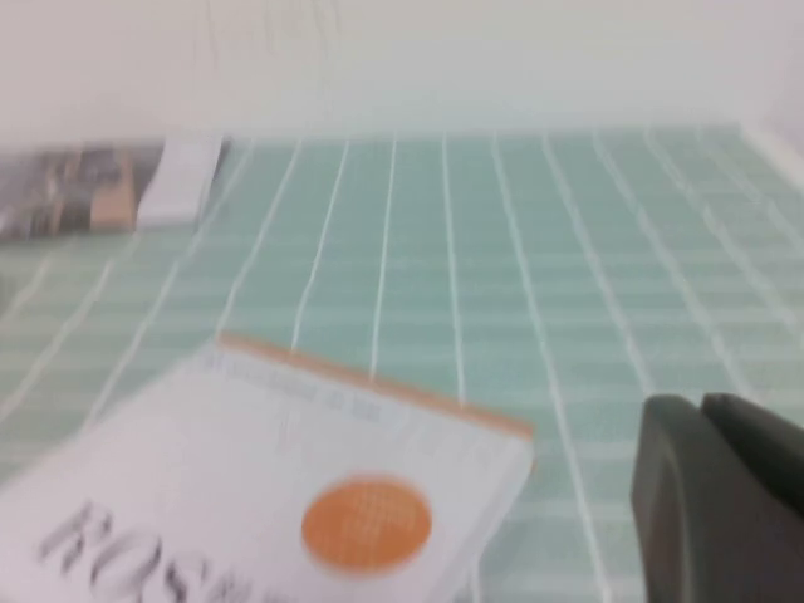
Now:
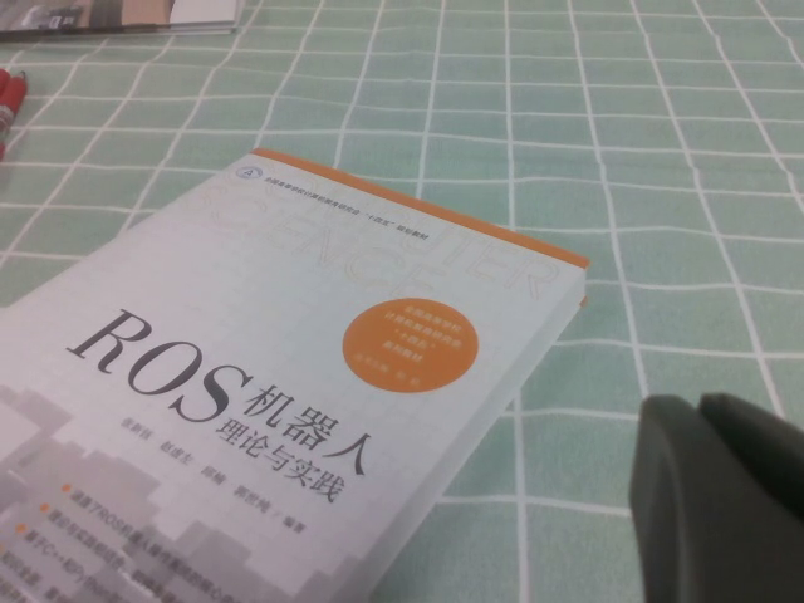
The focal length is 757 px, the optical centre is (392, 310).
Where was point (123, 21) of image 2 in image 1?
[92, 219]
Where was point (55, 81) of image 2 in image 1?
[24, 279]
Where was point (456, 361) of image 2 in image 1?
[412, 539]
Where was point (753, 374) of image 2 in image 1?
hidden
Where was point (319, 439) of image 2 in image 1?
out of view
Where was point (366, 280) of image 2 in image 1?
[322, 461]
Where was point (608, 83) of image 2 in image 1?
[542, 260]
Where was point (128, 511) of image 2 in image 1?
out of view
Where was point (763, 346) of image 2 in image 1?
hidden
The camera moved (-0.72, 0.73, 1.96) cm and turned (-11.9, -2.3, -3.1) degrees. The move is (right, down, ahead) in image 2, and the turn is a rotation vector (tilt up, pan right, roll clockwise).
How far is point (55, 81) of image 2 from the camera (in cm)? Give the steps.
In image 1: (24, 279)
Lens distortion: small
Corrected for the turn = (24, 279) rotated by (11.9, 2.3, 3.1) degrees = (56, 100)
Shift in y = 100 - 81 = 19 px
Pixels from centre = 100 - 310 = -210 px
Depth = (focal length * move down - pixels from centre * move ahead) / shift = (757 * 0.73 - (-210) * 1.96) / 19 = (552.61 - (-411.6)) / 19 = 964.21 / 19 = 50.7 cm
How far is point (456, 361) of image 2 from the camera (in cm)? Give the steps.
In image 1: (412, 539)
Lens distortion: small
Corrected for the turn = (412, 539) rotated by (11.9, 2.3, 3.1) degrees = (433, 377)
Shift in x = 433 - 456 = -23 px
Pixels from centre = 433 - 392 = 41 px
Depth = (focal length * move right - pixels from centre * move ahead) / shift = (757 * (-0.72) - 41 * 1.96) / (-23) = (-545.04 - 80.36) / (-23) = -625.4 / (-23) = 27.2 cm
